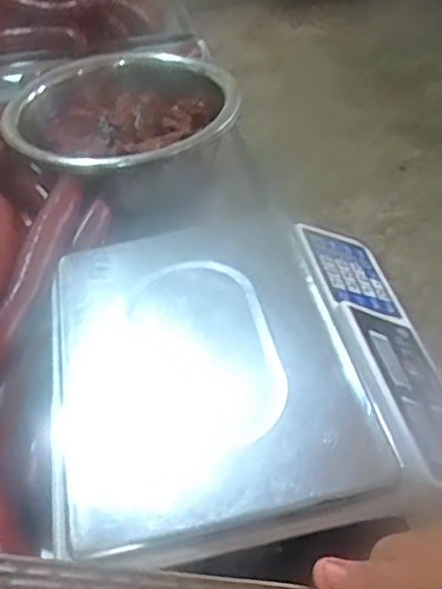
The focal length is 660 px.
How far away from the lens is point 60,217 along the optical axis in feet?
2.333

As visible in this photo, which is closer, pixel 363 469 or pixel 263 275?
pixel 363 469

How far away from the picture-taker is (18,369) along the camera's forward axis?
56.0 cm

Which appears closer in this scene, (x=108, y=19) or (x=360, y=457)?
(x=360, y=457)

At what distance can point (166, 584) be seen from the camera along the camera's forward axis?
288 mm

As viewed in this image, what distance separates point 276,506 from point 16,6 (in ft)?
3.732

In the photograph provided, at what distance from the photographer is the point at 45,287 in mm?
613

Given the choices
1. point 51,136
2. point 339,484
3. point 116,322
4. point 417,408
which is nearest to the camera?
point 339,484

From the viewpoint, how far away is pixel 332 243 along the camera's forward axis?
2.298 ft

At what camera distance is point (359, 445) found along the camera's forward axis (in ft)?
1.496

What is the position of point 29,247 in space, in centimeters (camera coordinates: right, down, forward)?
(-18.8, -4.5, 66.5)

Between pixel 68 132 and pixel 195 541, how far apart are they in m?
0.590

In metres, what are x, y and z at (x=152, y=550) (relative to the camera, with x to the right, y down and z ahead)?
(-0.044, 0.166, 0.420)

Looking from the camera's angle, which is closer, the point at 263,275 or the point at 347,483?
the point at 347,483

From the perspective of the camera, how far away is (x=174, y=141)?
84.3 centimetres

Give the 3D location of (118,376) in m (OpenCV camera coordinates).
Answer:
(-0.087, 0.069, 0.558)

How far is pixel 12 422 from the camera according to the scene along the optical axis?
54.5 cm

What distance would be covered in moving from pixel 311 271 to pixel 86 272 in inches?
8.24

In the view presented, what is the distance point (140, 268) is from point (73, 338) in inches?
3.77

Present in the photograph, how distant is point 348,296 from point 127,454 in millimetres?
248

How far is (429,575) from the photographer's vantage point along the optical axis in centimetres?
30.6

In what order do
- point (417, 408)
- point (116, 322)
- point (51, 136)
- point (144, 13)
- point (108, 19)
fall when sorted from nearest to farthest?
1. point (417, 408)
2. point (116, 322)
3. point (51, 136)
4. point (108, 19)
5. point (144, 13)

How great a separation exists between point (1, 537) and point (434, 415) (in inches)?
13.34
